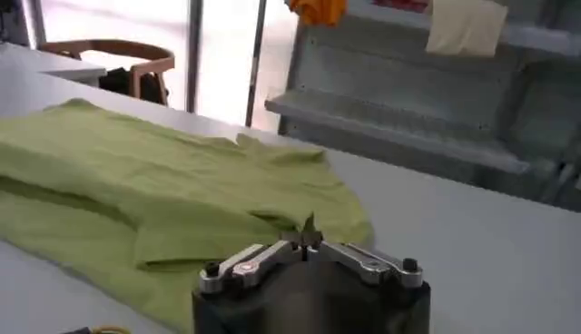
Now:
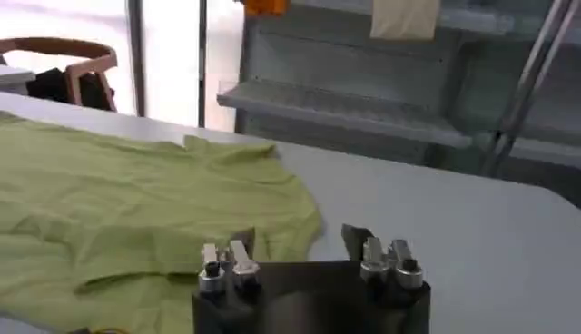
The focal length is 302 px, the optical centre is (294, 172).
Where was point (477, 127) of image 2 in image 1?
[536, 153]
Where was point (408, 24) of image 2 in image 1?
[467, 41]
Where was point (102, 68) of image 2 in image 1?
[161, 69]
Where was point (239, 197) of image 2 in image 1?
[288, 197]
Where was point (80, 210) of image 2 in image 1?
[142, 192]
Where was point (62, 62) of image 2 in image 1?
[127, 62]
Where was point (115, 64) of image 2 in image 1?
[173, 67]
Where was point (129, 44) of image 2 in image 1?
[186, 50]
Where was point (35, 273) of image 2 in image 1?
[104, 244]
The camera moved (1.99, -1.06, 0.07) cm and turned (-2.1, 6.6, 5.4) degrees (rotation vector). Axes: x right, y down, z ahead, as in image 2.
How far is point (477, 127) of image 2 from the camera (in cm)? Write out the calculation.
Same point in image 1: (536, 153)
Lens distortion: small
Without the rotation = (536, 153) rotated by (2.1, -6.6, -5.4) degrees = (481, 124)
Shift in x = 481 - 477 = 4 px, too small to triangulate
Depth by eye: about 107.4 cm
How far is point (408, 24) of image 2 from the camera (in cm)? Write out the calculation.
Same point in image 1: (467, 41)
Lens distortion: small
Without the rotation = (467, 41) rotated by (2.1, -6.6, -5.4) degrees = (413, 22)
Shift in x = 413 - 408 = 5 px, too small to triangulate
Depth by eye: about 90.9 cm
